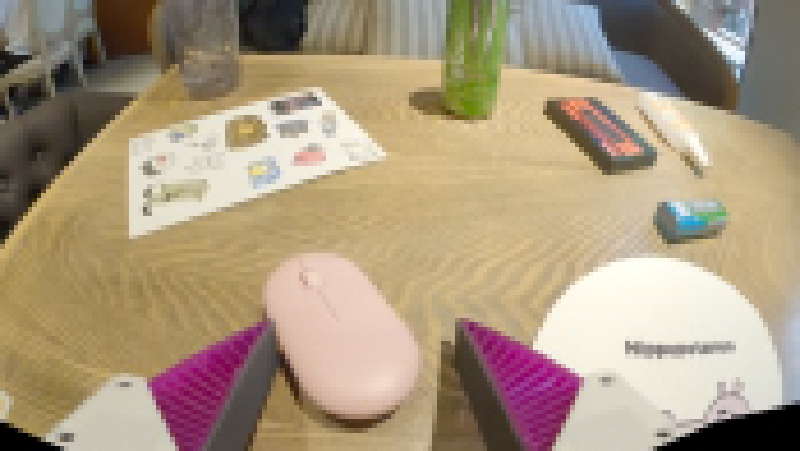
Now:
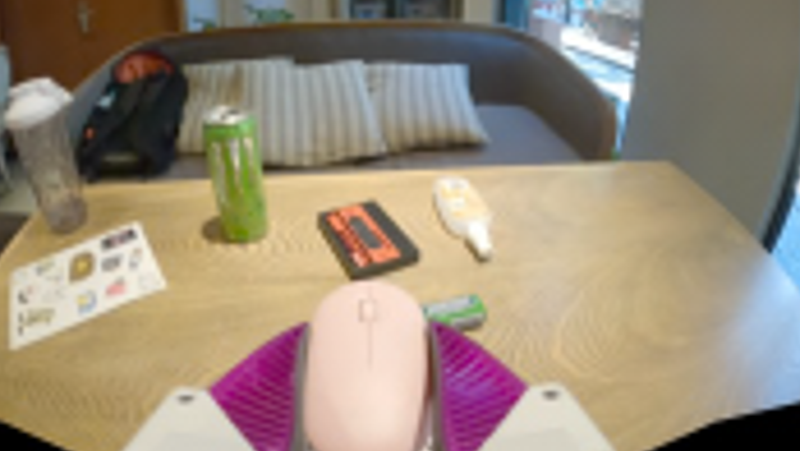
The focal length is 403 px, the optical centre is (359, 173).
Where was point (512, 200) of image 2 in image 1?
[700, 128]
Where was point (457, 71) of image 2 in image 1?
[591, 10]
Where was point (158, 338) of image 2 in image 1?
[394, 217]
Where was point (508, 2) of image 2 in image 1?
out of view
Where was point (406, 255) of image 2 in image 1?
[648, 154]
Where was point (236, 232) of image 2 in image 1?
[465, 105]
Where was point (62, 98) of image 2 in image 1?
out of view
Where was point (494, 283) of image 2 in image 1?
[714, 196]
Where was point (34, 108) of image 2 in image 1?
out of view
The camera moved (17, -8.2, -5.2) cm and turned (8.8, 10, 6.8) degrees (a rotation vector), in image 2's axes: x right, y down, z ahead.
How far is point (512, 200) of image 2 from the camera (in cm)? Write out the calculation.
Same point in image 1: (700, 128)
Lens distortion: too large to triangulate
Depth by eye ≈ 52.7 cm
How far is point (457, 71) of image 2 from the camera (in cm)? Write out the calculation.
Same point in image 1: (591, 10)
Lens distortion: too large to triangulate
Depth by eye ≈ 138.7 cm
